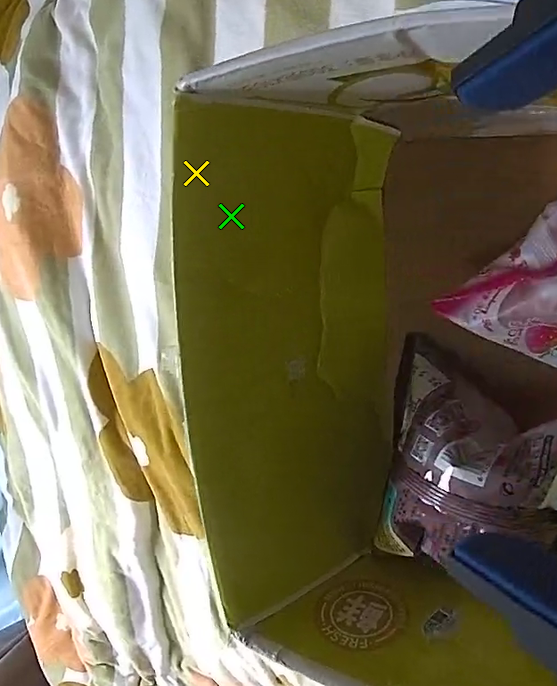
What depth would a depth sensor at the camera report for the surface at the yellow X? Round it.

About 0.18 m.

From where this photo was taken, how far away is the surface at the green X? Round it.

About 0.20 m.

